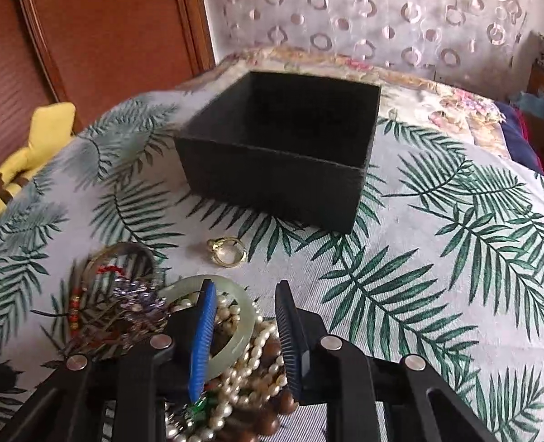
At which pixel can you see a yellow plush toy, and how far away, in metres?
(35, 141), 0.411 metres

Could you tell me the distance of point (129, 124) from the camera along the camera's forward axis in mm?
320

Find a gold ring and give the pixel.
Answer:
[228, 251]

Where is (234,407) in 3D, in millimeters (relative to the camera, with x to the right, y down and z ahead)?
(-17, 93, 116)

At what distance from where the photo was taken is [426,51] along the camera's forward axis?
1.417 m

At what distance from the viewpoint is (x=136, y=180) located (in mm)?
238

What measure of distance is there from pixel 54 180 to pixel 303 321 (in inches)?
13.03

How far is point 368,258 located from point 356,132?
0.106 m

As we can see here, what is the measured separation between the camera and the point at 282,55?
1.191 meters

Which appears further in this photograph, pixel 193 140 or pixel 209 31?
pixel 209 31

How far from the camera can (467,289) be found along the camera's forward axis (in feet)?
0.482

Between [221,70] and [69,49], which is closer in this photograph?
[69,49]

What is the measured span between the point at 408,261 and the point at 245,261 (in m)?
0.106

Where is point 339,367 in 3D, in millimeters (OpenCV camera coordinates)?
(19, 40, 67)

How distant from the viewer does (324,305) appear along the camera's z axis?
0.498ft

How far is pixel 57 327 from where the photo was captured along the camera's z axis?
14.4cm

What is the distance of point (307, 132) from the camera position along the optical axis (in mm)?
252

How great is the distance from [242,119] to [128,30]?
942 mm

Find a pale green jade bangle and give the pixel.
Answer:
(243, 314)

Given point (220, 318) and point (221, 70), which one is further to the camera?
point (221, 70)
